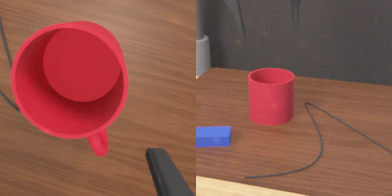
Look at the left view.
What's the 3D distance the mug at pixel (71,81) to the point at (131,33), in millimetres?
78 millimeters.

How far from the camera would you say the point at (37,23) is, in millimetres?
246 millimeters.

From where this photo was taken, how far away is the mug at pixel (71,81), in millimetres?
259 millimeters.

How far away does the point at (66,47) sit from the point where this was shot, in millimetres?
248 millimeters.

How much distance separates the camera from the point at (185,42), in millimetres?
245 millimeters.

In this image, is the point at (64,88) over 400 millimeters away from the camera? Reply YES or NO.
NO.

